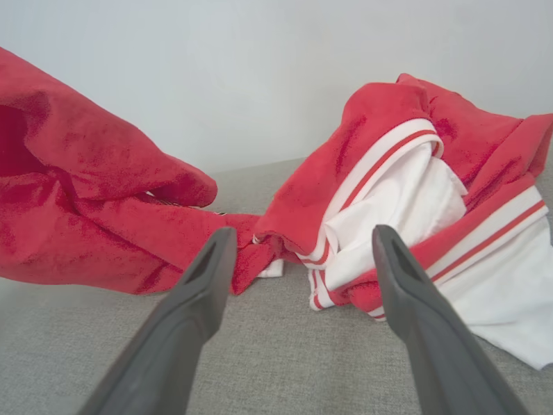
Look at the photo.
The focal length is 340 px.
dist the garment at [399, 181] to the spot at [43, 90], in metres?
Answer:
Approx. 0.245 metres
The garment at [399, 181] is less than 0.3 metres from camera, true?
Answer:
Yep
How far from the spot at [267, 306] is the spot at [399, 220], in metres?
Answer:
Approx. 0.115 metres
